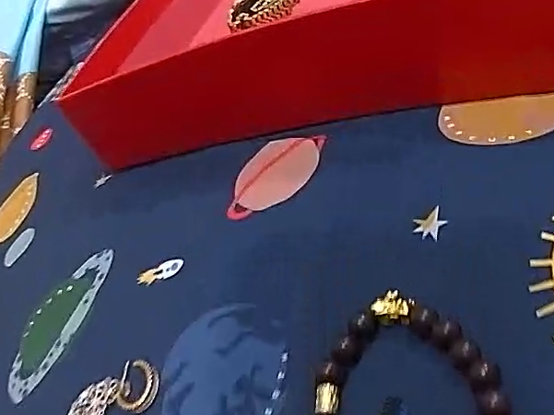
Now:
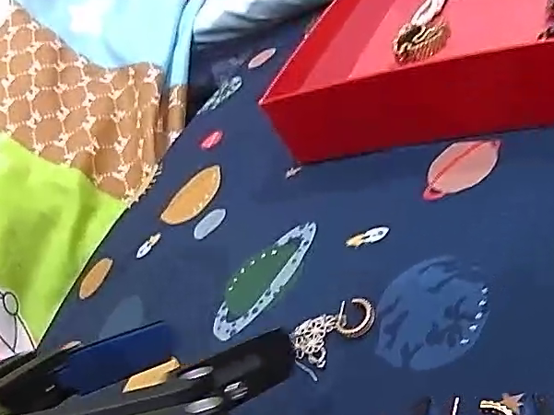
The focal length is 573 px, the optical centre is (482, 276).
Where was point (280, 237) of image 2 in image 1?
[78, 269]
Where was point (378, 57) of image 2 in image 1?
[214, 31]
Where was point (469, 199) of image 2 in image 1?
[278, 219]
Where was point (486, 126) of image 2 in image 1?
[321, 114]
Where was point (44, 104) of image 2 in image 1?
out of view
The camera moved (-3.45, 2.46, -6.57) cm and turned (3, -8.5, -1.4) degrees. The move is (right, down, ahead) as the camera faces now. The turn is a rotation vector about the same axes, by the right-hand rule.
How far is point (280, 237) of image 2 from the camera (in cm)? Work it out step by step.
Same point in image 1: (78, 269)
Lens distortion: too large to triangulate
Depth by eye ≈ 28.9 cm
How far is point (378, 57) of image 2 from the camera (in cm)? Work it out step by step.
Same point in image 1: (214, 31)
Lens distortion: too large to triangulate
Depth by eye ≈ 38.2 cm
